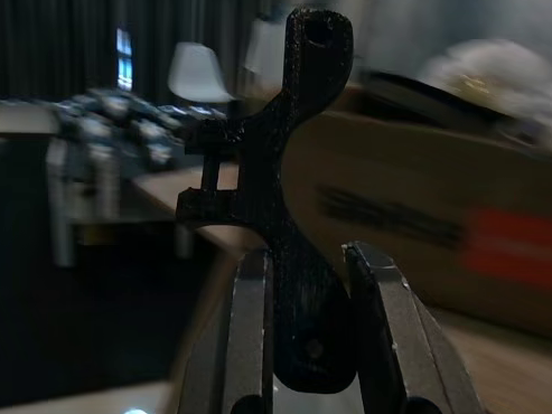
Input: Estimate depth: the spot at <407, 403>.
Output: 2.6 inches.
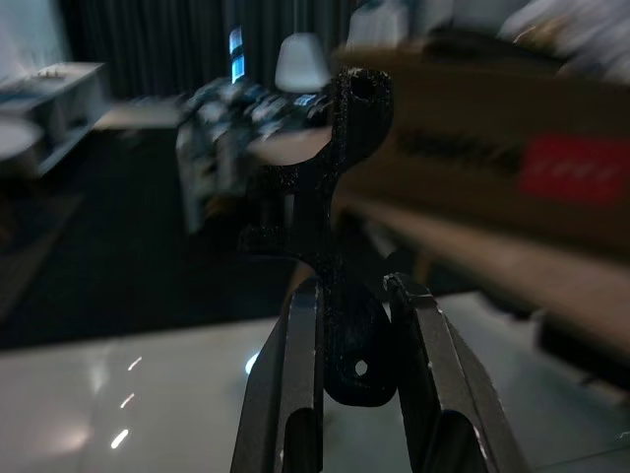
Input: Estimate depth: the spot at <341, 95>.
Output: 4.3 inches.
